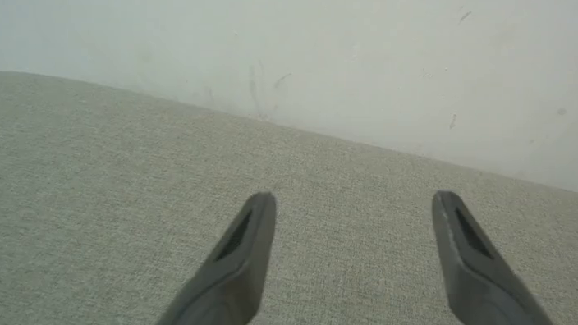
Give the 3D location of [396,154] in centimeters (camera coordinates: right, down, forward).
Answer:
(10.2, -0.7, 37.9)

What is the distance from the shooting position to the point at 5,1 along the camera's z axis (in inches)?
21.86

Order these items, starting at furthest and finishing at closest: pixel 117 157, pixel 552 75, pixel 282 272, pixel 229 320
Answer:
pixel 552 75 → pixel 117 157 → pixel 282 272 → pixel 229 320

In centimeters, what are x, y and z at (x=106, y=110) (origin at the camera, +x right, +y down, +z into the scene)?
(-15.9, -4.6, 38.9)

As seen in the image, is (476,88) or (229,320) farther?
(476,88)

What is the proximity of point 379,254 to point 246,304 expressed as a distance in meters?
0.173

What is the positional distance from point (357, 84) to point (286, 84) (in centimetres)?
9.0

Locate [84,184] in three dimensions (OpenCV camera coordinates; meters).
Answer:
(-0.129, 0.014, 0.285)

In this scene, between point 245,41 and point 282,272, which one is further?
point 245,41

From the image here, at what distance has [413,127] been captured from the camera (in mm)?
500

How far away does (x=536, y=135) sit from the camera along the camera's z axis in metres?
0.459

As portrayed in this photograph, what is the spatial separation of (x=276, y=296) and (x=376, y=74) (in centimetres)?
33.3

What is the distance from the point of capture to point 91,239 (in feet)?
0.801

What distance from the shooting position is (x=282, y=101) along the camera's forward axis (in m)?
0.530

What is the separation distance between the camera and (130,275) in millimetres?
224

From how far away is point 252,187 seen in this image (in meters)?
0.299

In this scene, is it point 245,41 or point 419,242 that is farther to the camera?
point 245,41

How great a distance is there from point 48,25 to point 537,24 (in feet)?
1.946

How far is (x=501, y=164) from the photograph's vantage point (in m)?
0.493

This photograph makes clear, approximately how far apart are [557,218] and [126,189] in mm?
328

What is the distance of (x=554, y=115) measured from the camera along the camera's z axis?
439 mm

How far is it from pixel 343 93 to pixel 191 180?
0.262 meters

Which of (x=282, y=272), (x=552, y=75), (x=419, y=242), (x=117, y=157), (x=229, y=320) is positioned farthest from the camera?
(x=552, y=75)
